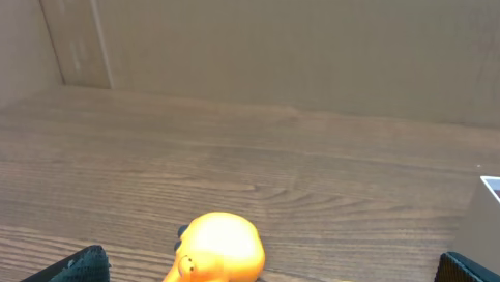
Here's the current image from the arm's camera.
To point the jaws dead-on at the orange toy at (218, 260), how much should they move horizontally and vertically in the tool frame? Left by 3.8 centimeters and down by 10.2 centimeters.
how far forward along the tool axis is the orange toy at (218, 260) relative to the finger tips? About 10.2 centimeters.
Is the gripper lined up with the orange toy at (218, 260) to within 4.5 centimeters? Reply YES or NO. NO
